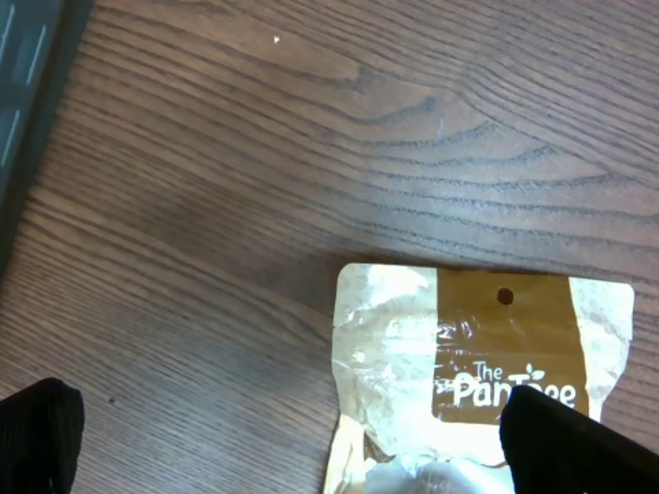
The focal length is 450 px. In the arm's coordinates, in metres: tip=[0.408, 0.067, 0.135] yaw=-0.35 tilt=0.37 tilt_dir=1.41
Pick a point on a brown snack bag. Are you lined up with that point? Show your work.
Brown snack bag: at (451, 335)
Going straight down, the gripper lands at: (303, 286)
Gap right in the image ≈ 0.064 m
Gap up in the image ≈ -0.011 m
Image right, in the arm's axes = (cos(yaw), sin(yaw)) = (cos(-0.35), sin(-0.35)) = (0.939, -0.343)
Image up, in the arm's axes = (-sin(yaw), cos(yaw)) = (0.343, 0.939)
Move = gap right × image right + gap up × image up = 0.064 × (0.939, -0.343) + (-0.011) × (0.343, 0.939) = (0.056, -0.032) m
New position = tip + move = (0.408, 0.067) + (0.056, -0.032) = (0.464, 0.035) m
Length of the move = √(0.056² + (-0.032)²) = 0.064 m
Lined up (within 0.02 m)? 0.064 ≥ 0.02, so no
